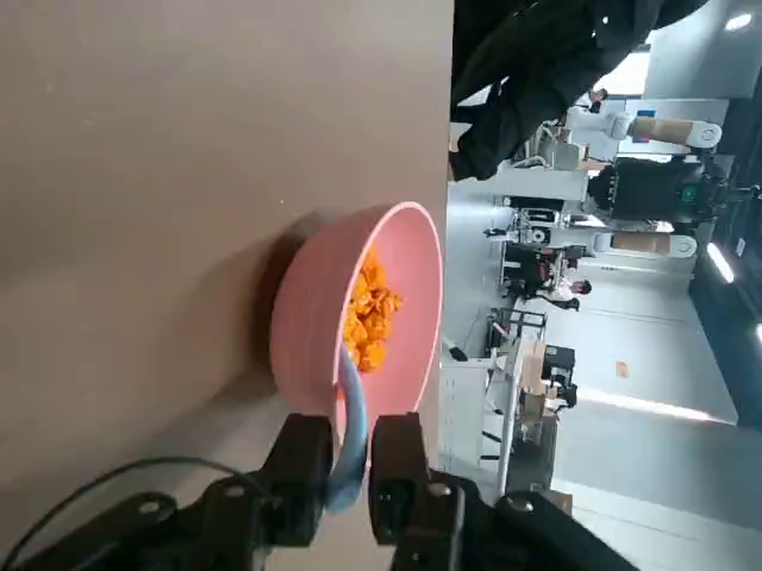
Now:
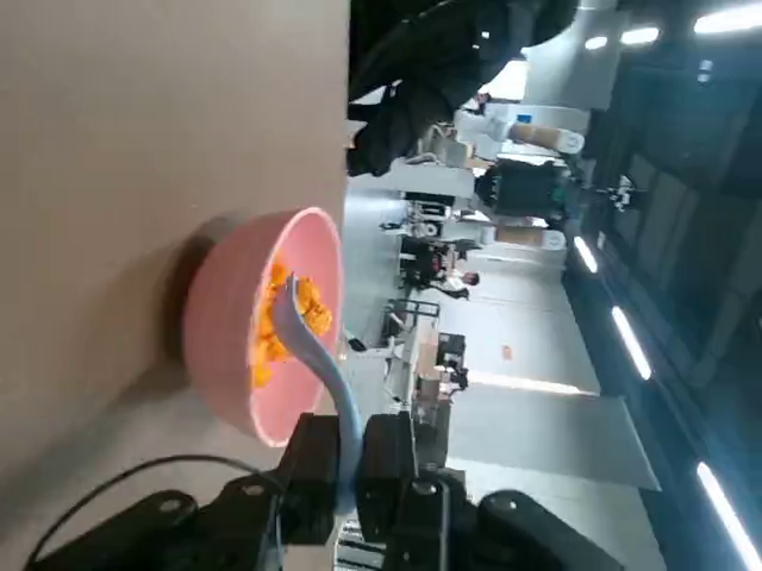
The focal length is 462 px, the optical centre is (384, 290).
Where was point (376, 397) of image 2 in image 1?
[476, 409]
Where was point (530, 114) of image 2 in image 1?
[653, 109]
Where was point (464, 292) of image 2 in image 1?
[574, 302]
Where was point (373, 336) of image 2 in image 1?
[474, 345]
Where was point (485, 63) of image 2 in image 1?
[605, 51]
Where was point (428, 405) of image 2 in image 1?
[532, 421]
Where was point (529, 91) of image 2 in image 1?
[652, 83]
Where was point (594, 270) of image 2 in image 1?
[731, 280]
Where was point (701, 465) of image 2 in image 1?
out of view
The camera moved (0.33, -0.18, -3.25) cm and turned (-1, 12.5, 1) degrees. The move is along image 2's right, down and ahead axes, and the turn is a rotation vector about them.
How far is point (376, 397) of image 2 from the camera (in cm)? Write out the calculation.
Match in image 1: (476, 409)
Lens distortion: small
With the camera's turn undone = (476, 409) rotated by (1, -12.5, -1) degrees = (376, 397)
Disparity in x = 376 - 376 = 0 px, too small to triangulate
Estimated depth: about 263.1 cm
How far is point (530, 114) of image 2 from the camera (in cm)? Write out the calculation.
Match in image 1: (653, 109)
Lens distortion: small
With the camera's turn undone = (653, 109) rotated by (1, -12.5, -1) degrees = (530, 113)
Disparity in y = 113 - 114 = -1 px, too small to triangulate
Estimated depth: about 865.3 cm
